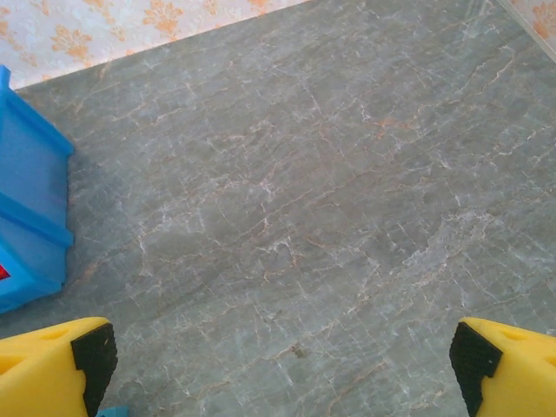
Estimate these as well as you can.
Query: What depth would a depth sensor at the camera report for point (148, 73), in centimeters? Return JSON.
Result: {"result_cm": 49.4}
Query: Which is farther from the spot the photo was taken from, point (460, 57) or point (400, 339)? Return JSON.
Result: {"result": "point (460, 57)"}
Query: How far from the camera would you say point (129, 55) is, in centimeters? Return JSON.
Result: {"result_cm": 52.1}
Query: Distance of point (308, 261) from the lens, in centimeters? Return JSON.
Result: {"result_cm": 32.6}
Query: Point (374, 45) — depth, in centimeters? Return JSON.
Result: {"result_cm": 44.3}
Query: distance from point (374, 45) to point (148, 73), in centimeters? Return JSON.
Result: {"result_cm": 32.1}
